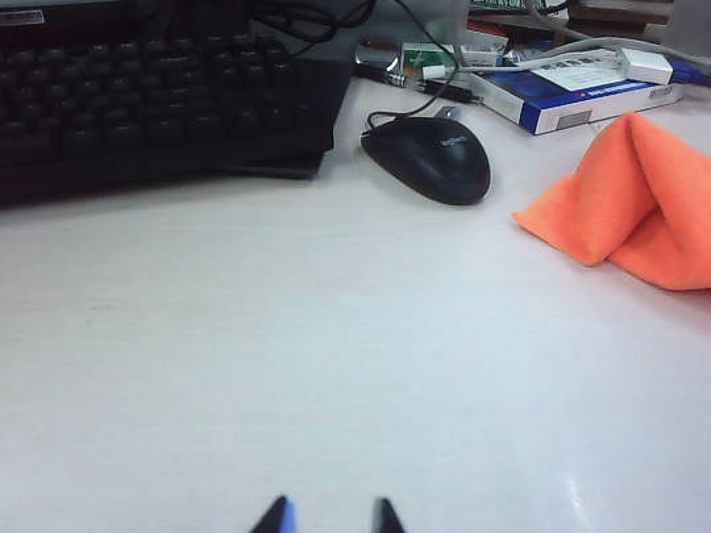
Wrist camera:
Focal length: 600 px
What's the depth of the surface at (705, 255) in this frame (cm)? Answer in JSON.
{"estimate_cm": 30.3}
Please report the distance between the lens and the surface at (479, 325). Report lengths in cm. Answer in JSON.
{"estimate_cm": 30.3}
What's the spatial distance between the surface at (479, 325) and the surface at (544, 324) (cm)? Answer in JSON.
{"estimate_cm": 3.4}
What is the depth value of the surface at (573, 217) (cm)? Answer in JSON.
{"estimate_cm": 35.9}
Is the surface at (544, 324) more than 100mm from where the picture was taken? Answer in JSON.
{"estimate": true}
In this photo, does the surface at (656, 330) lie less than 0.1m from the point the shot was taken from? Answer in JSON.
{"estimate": false}
